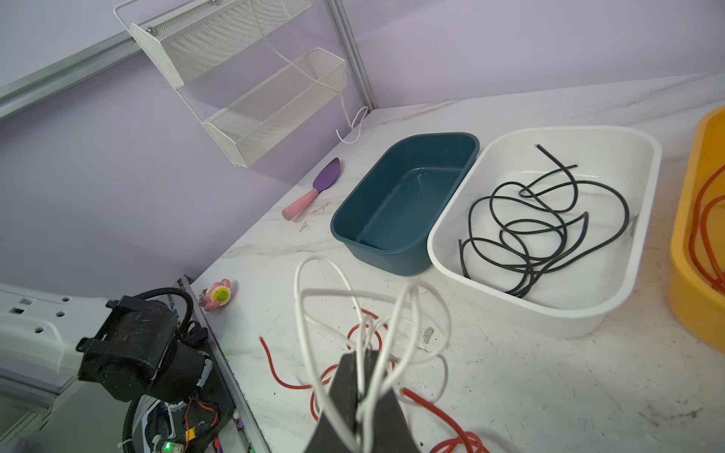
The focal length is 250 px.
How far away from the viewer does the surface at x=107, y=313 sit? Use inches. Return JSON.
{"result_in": 11.1}

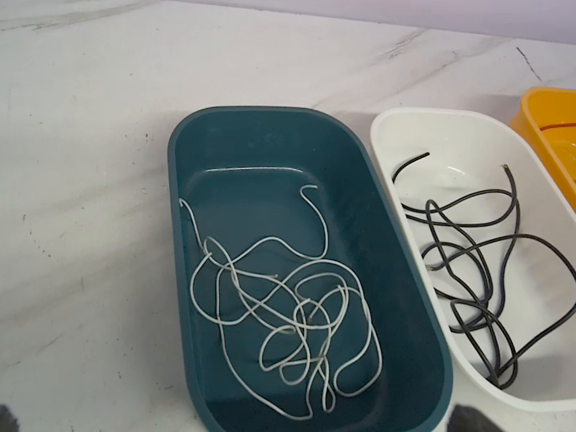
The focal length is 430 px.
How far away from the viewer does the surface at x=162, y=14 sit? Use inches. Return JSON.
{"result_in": 19.6}

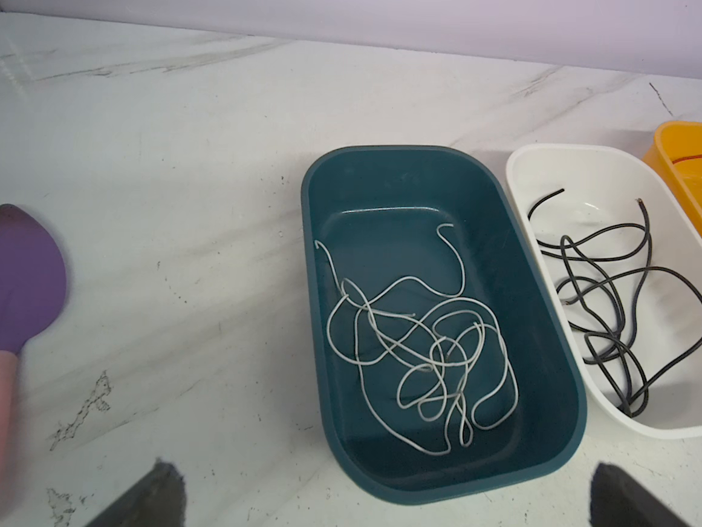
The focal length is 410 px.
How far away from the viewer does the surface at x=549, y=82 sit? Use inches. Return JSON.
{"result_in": 20.9}

